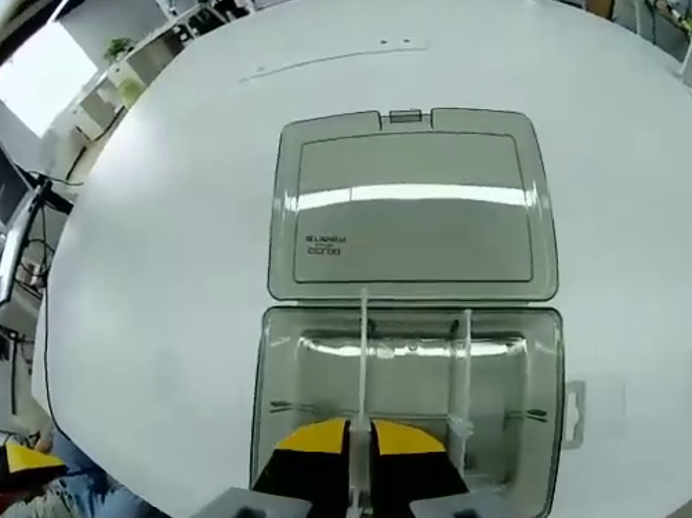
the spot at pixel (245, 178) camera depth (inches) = 10.9
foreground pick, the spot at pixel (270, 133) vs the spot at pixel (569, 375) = spot at pixel (569, 375)
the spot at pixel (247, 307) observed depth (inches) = 8.4
